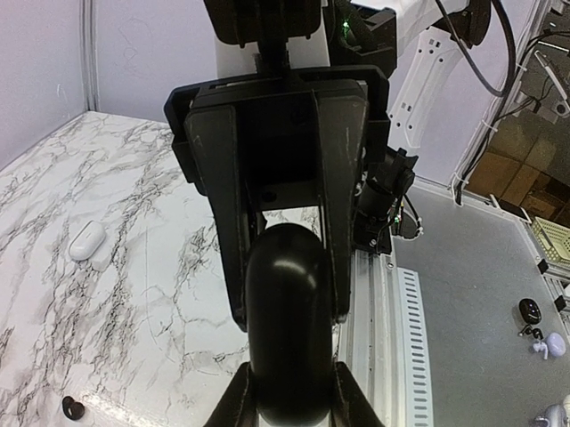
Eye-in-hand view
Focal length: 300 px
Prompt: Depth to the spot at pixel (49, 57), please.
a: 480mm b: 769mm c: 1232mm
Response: a

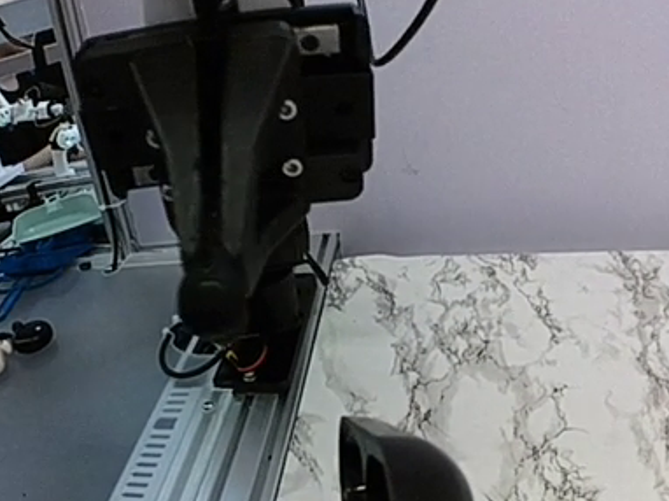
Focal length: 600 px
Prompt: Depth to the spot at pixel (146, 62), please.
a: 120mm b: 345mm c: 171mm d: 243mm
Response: c

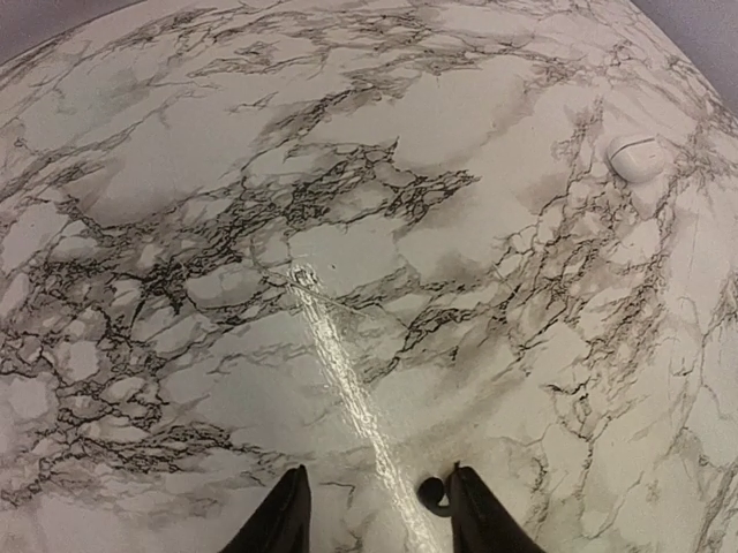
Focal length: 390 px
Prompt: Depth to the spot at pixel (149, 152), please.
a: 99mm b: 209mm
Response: b

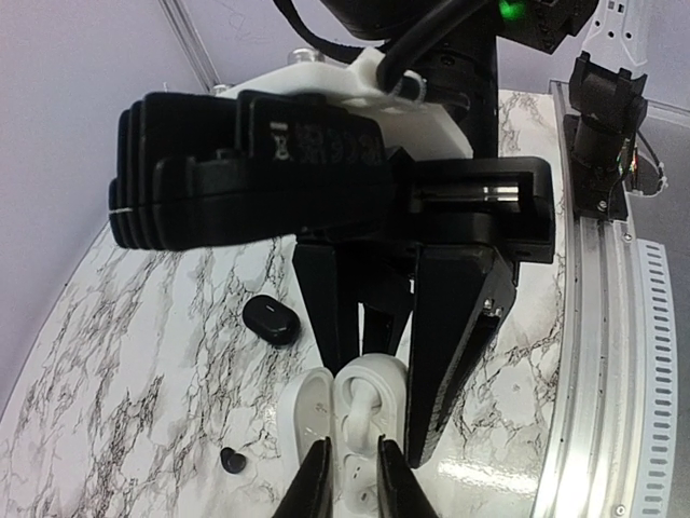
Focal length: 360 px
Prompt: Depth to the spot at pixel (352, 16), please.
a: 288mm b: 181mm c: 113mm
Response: c

